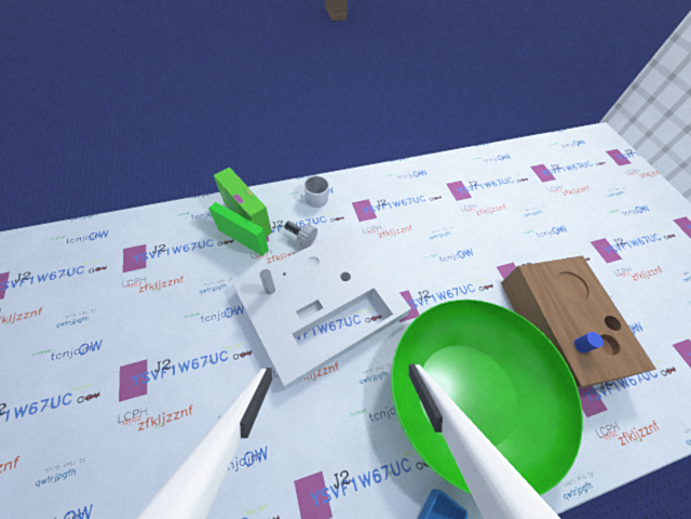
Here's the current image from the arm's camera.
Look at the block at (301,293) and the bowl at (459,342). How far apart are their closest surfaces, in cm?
2.5 cm

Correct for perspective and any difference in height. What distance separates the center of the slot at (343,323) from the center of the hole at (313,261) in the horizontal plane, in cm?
10.9 cm

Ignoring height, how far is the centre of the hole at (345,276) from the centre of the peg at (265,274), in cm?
11.2 cm

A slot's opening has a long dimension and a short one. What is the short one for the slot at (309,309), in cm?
1.6 cm

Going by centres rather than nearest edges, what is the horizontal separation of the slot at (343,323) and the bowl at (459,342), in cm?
18.9 cm

